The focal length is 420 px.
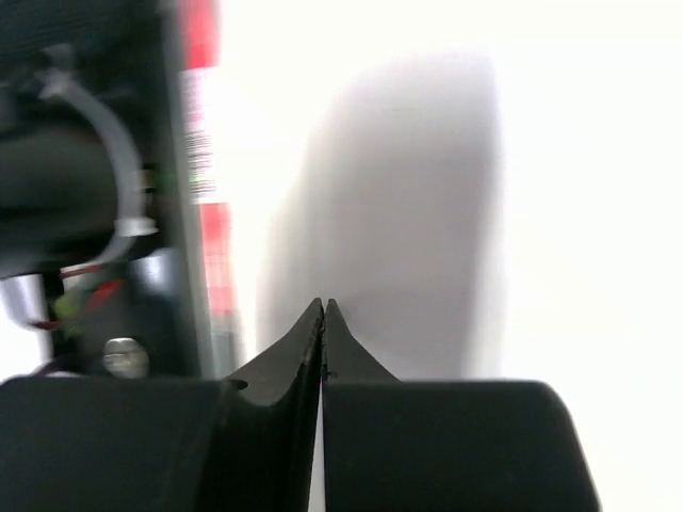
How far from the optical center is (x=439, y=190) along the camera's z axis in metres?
0.125

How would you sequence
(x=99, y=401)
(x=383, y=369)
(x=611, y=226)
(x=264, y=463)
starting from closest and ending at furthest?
(x=99, y=401) < (x=264, y=463) < (x=383, y=369) < (x=611, y=226)

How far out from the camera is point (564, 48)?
0.106m

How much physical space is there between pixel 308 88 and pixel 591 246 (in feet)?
0.321

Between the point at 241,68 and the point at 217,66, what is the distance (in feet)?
0.034

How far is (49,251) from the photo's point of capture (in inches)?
5.31

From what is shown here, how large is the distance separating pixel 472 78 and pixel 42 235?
138 mm

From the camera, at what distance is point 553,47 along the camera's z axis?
0.349 ft

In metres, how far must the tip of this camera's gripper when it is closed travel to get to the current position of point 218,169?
0.065

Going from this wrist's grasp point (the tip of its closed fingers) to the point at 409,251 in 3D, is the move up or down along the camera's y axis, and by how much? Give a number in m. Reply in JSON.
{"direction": "up", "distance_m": 0.020}

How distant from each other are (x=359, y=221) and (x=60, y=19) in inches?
5.67

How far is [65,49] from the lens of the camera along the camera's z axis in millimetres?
163

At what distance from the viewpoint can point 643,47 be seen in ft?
0.325

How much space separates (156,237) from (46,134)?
0.165 ft

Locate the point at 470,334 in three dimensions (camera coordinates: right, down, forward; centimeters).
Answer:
(4.0, 2.2, 13.0)

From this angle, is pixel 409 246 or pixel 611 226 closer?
pixel 611 226

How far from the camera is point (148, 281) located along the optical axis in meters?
0.174

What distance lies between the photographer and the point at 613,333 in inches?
4.47

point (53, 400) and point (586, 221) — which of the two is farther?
point (586, 221)

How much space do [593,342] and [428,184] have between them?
0.065 metres

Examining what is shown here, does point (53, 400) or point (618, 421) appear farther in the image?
point (618, 421)

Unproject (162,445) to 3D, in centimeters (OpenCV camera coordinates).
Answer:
(-1.3, 1.3, 3.0)

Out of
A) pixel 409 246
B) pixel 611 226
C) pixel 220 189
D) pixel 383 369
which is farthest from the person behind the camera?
pixel 220 189

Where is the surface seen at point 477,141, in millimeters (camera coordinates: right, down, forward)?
(39, -34, 118)

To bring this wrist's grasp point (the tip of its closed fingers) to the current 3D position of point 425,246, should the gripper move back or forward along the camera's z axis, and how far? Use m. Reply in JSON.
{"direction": "back", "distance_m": 0.019}

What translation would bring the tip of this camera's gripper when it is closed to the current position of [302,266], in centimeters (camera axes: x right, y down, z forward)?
(-0.8, -1.5, 0.1)

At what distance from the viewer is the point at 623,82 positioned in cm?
10.2
